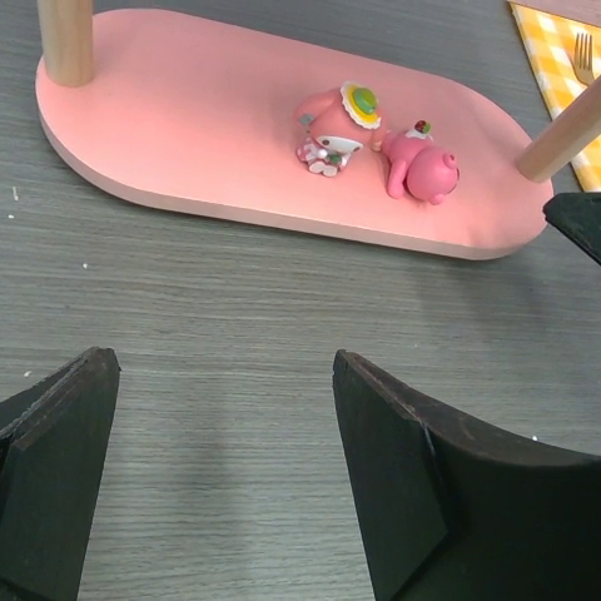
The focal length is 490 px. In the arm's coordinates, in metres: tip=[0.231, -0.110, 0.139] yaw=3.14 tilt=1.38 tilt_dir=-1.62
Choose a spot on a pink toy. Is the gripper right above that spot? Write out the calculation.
Pink toy: at (341, 118)
Where the gripper would land: (170, 451)
Offset right in the image: about 0.079 m
Offset up in the image: about 0.175 m
Image right, in the arm's axes = (cos(yaw), sin(yaw)) = (cos(3.14), sin(3.14)) = (-1.000, 0.002)
Image up, in the arm's axes = (-sin(yaw), cos(yaw)) = (-0.002, -1.000)
Move = offset right * image right + offset up * image up = 0.079 * (-1.000, 0.002) + 0.175 * (-0.002, -1.000) = (-0.079, -0.175) m
Target = tip + move = (0.231, -0.110) + (-0.079, -0.175) = (0.152, -0.285) m
Distance to move = sqrt((-0.079)^2 + (-0.175)^2) = 0.192 m
Lined up (within 0.02 m)? 0.192 >= 0.02, so no
